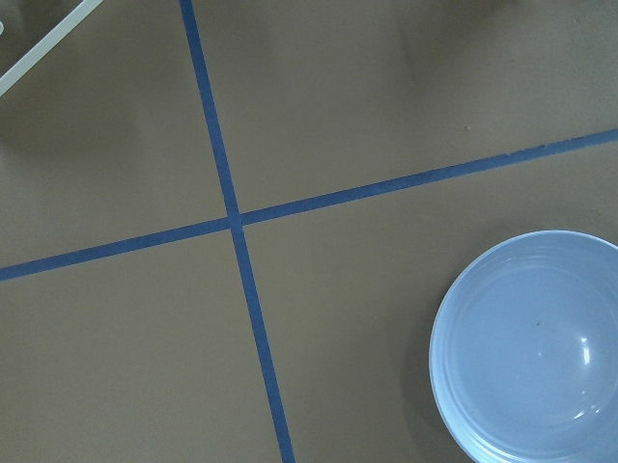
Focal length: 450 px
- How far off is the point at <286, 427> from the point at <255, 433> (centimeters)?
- The segment joining the point at <255, 433> and the point at <286, 427> has a length of 2.5 centimeters.
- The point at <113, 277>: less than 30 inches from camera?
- Yes.
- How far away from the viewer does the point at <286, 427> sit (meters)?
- The point at <286, 427> has a depth from the camera of 0.360 meters.
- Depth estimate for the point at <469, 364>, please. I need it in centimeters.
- The distance from the camera to the point at <469, 364> is 36.3 centimeters.
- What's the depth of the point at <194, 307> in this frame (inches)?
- The camera is separated from the point at <194, 307> by 14.3 inches.
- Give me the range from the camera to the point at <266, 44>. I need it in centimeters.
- The point at <266, 44> appears at a camera distance of 37.3 centimeters.
